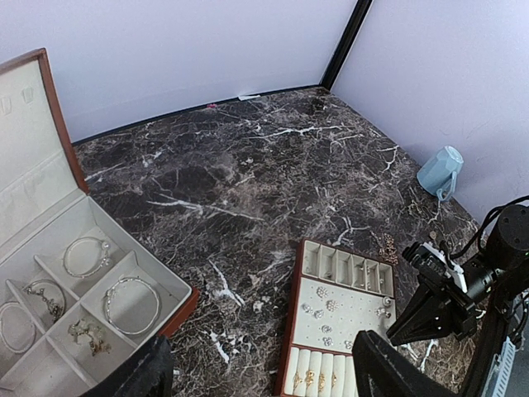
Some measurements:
Cutting away the image from the top down, is the marble gone before the mixed jewelry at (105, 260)?
yes
Were the mixed jewelry and the marble swapped, would the camera then see the marble to the left or right of the mixed jewelry?
left
From the camera's view, does the marble add to the count of things on the gripper's right side?
no
Suppose a radar at the camera lens pinged once. Would the echo off the mixed jewelry arrive after the echo off the marble?
no
Suppose scene points in front of the lens get negative z values. Which object's z is the maximum of the two, the marble or the mixed jewelry?
the mixed jewelry
Which half of the picture would contain the part of the box at (48, 211), right or left, after a flip that keeps the top and bottom edges where they are?
right
